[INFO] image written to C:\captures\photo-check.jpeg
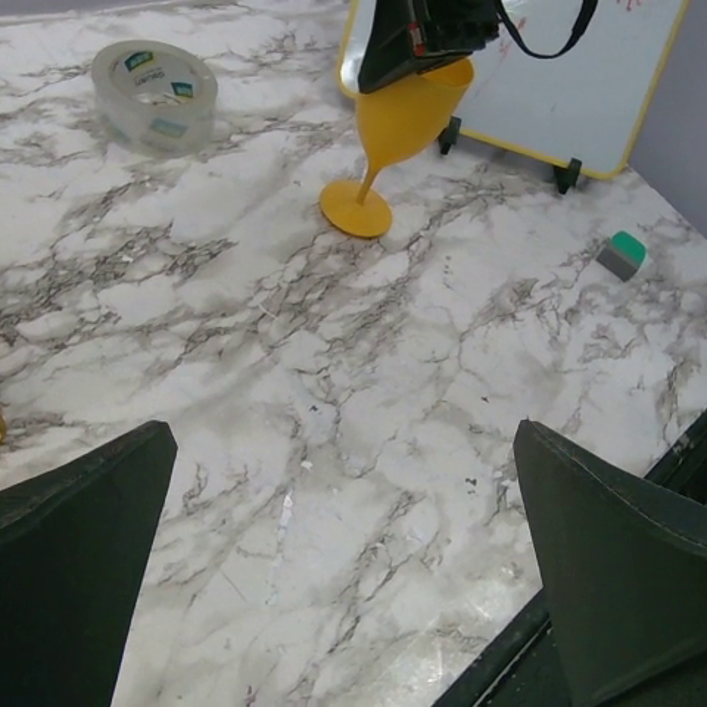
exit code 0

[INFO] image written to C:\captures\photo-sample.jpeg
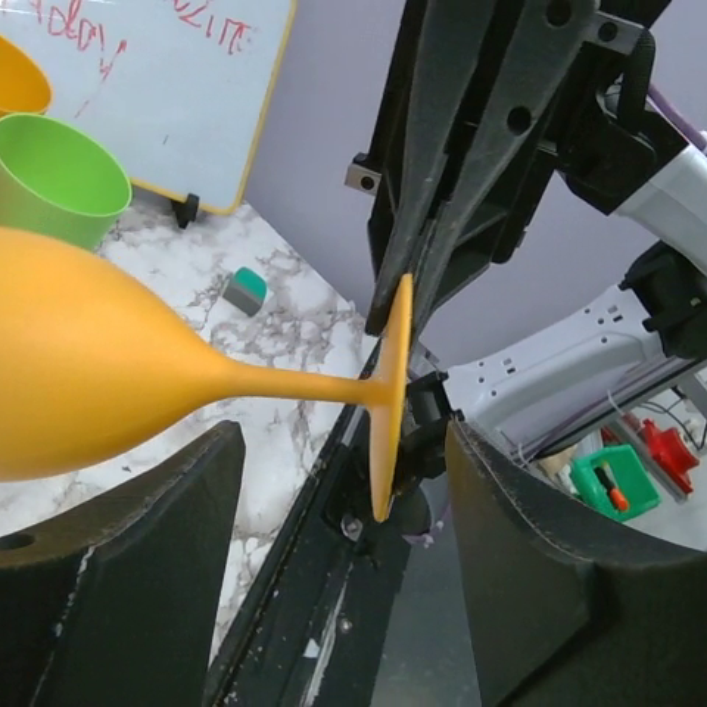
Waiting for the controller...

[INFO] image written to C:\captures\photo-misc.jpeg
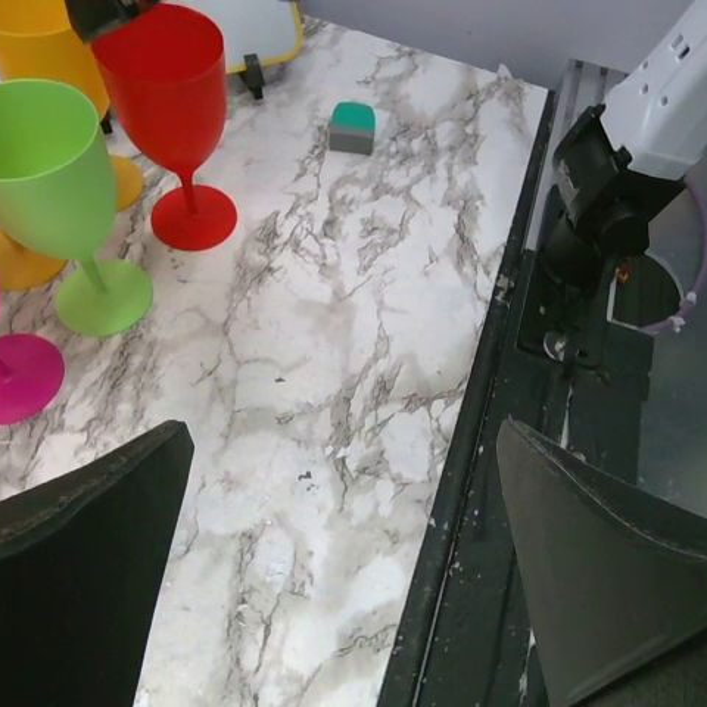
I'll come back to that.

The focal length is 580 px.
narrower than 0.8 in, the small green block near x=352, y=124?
no

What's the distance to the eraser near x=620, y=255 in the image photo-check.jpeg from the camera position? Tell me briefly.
Close to 25.1 in.

